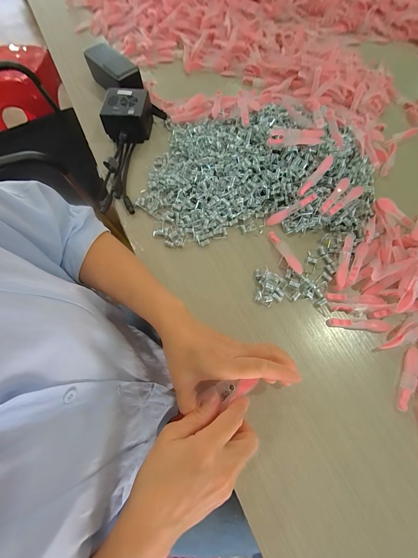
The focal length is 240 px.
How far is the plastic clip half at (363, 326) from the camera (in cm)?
30.9
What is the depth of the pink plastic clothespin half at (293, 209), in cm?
36.3
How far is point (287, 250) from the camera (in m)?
0.340
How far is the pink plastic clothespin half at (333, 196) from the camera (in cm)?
35.9
